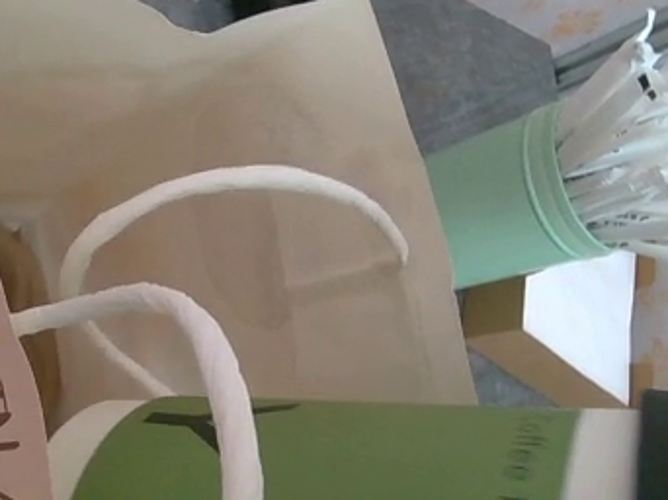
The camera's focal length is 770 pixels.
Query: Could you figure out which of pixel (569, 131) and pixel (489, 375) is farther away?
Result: pixel (489, 375)
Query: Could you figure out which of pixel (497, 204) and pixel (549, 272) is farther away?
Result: pixel (549, 272)
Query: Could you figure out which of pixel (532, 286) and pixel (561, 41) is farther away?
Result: pixel (561, 41)
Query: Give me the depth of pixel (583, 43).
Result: 90.0 centimetres
